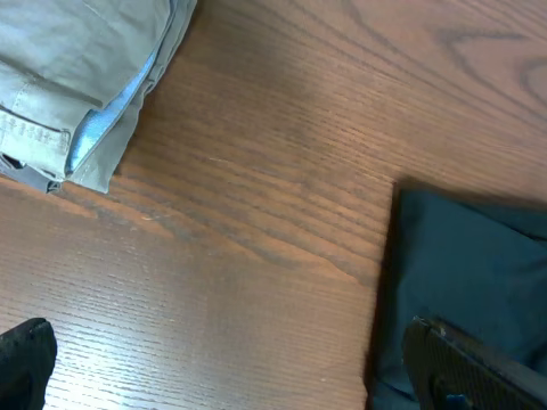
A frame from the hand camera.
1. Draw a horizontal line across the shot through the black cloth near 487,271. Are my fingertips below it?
yes
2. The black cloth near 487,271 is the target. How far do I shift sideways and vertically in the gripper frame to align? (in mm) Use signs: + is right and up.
[+216, -115]
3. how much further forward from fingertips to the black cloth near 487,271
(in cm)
18.4
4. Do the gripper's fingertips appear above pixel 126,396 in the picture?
yes
